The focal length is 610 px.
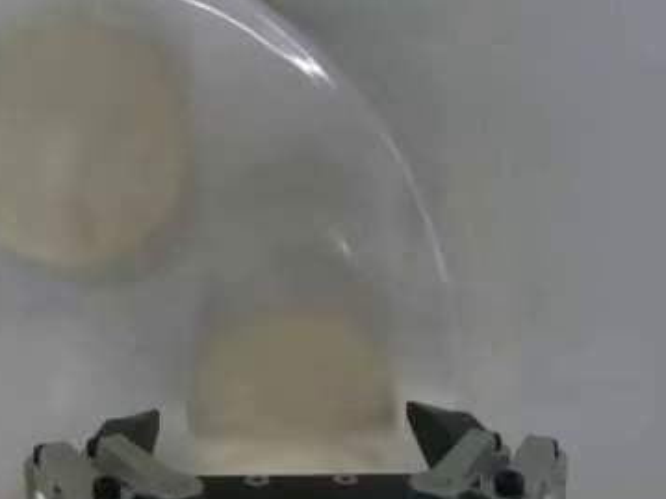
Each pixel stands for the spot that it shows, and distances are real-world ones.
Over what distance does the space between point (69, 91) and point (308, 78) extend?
0.086 m

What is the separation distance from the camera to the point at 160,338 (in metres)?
0.224

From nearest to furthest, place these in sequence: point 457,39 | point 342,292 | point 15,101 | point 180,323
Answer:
point 15,101, point 180,323, point 342,292, point 457,39

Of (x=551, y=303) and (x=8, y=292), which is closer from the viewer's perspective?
(x=8, y=292)

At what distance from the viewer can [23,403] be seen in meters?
0.205

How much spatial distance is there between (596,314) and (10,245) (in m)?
0.263

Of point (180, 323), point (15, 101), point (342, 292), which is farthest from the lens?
point (342, 292)

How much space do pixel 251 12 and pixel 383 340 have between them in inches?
5.36

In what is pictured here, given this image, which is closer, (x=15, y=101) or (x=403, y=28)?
(x=15, y=101)

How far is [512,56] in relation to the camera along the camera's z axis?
0.943 ft

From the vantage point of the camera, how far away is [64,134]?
20.6 centimetres

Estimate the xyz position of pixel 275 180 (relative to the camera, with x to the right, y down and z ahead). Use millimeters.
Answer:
(-23, -26, 235)

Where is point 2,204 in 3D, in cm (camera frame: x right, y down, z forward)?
(-11.5, -1.6, 20.1)

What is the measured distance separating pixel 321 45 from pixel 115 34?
84mm

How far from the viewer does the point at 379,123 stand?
24.7 centimetres

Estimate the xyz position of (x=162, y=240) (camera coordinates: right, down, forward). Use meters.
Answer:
(-0.064, -0.003, 0.223)

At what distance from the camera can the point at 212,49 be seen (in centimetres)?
21.7

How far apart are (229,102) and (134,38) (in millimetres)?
39

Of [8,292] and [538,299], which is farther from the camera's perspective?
[538,299]

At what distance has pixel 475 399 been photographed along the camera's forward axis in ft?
0.922

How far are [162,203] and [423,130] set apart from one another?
117mm

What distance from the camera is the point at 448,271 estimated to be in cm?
27.2

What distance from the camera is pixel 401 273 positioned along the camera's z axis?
25.4cm
